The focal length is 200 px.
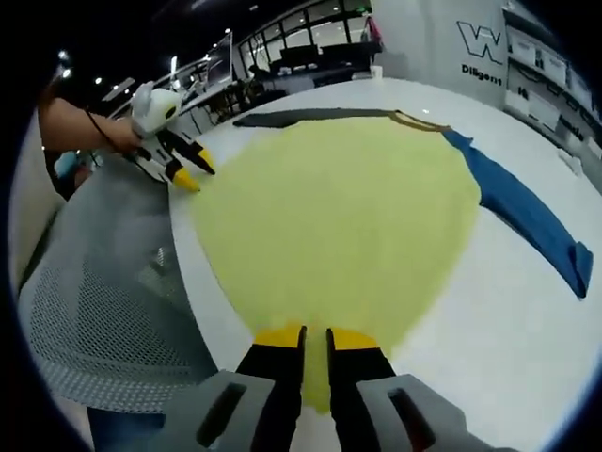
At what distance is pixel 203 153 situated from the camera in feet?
0.927

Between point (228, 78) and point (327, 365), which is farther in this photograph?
point (228, 78)

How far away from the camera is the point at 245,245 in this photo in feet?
0.608

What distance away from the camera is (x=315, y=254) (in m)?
0.164

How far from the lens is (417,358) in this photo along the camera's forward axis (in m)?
0.097

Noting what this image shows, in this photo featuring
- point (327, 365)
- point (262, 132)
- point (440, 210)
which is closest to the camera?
point (327, 365)

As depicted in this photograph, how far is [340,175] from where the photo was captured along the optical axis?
228mm

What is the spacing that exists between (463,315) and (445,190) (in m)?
0.138

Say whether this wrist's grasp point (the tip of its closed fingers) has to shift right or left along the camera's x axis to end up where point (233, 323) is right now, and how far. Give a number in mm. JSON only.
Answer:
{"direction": "left", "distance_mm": 73}

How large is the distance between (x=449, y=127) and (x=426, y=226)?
293mm

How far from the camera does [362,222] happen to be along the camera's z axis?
176mm

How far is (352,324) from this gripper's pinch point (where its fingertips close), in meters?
0.017

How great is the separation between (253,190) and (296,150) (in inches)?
4.09

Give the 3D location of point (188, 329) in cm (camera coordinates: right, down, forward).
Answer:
(-10.9, 8.2, 13.6)

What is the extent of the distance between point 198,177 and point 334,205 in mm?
271

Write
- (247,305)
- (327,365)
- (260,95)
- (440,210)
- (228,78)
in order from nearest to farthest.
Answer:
(327,365) → (247,305) → (440,210) → (228,78) → (260,95)

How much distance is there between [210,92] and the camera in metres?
0.603

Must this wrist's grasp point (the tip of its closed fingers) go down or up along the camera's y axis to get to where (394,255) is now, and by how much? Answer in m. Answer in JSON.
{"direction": "up", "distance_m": 0.039}

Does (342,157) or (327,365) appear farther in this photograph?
(342,157)

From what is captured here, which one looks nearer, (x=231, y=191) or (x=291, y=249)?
(x=291, y=249)

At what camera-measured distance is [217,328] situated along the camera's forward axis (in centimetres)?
13.5

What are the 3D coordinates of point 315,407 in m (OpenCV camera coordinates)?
(0.002, 0.106, 0.090)

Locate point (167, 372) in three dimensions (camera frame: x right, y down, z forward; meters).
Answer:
(-0.105, 0.099, 0.089)

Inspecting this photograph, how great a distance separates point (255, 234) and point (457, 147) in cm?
32.7

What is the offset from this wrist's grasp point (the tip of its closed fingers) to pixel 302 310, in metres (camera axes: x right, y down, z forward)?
(-0.019, -0.002, 0.008)

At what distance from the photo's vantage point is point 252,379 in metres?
0.055

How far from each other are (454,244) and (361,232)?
86mm
